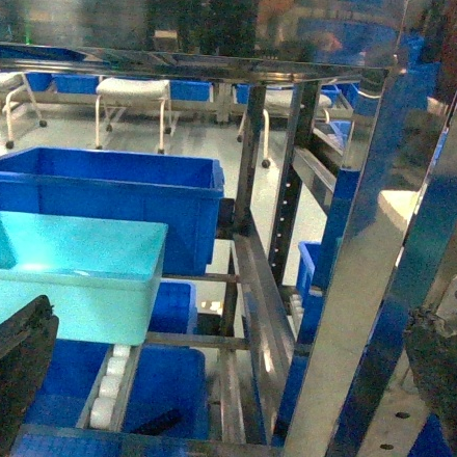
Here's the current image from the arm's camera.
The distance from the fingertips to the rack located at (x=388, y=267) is 8 inches.
